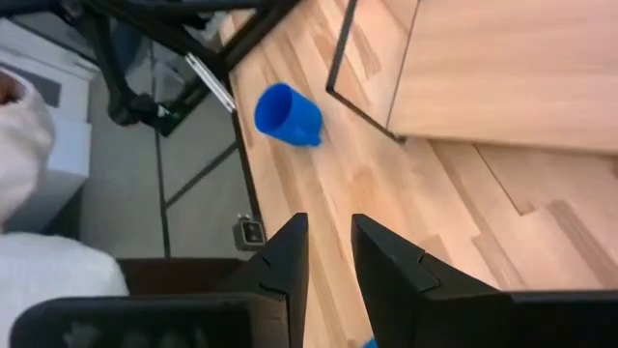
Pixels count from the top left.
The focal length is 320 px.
Input: How wide does the blue mug at 301,116 measure?
Output: 3.0 in
Input: How big is the blue mug at 301,116 along its longest side?
Output: 4.4 in
Input: Need depth of the blue mug at 301,116 from the camera.
Output: 19.2 in
